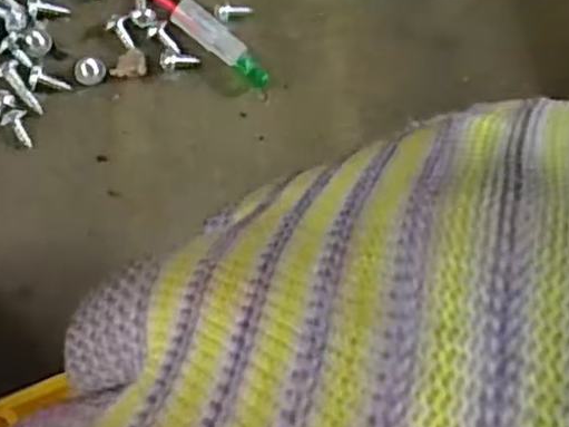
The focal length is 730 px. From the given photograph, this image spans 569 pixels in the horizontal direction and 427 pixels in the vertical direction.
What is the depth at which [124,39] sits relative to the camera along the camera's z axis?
0.541 feet

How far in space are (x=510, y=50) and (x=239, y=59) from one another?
69 millimetres

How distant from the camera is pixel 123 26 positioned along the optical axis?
164 mm

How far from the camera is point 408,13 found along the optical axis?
0.18 metres

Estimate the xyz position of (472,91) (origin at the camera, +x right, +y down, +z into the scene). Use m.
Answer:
(0.046, -0.030, 0.183)

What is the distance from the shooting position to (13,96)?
16.0cm

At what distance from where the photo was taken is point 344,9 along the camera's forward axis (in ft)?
0.58

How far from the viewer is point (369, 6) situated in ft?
0.59

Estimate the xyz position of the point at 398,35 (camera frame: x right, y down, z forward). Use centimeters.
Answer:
(2.8, -4.4, 18.1)

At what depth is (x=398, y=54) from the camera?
0.592 feet

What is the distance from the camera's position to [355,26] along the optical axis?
178 millimetres

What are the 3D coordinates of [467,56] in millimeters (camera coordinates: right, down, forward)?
(45, -39, 184)

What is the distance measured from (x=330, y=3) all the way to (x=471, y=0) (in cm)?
3.7

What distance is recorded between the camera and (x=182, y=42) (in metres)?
0.17
